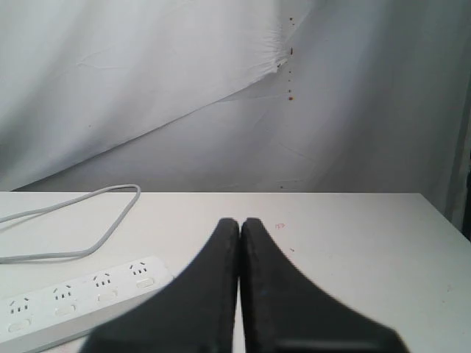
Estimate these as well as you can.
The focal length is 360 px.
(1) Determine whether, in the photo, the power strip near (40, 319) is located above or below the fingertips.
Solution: Below.
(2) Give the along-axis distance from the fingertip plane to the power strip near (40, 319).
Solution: 18.9 centimeters.
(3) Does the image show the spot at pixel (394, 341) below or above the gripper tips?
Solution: Below.
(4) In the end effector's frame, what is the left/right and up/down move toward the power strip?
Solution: Left by 19.4 centimeters / down by 20.5 centimeters.
